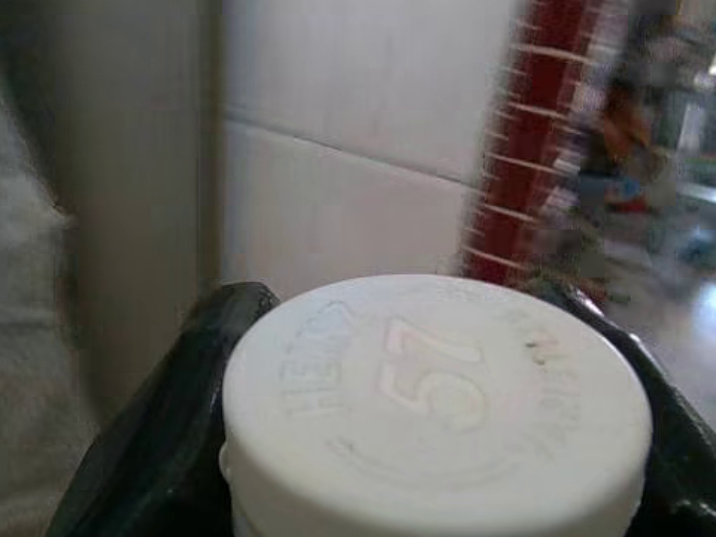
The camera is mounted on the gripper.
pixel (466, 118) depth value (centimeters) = 54
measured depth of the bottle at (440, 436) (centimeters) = 6
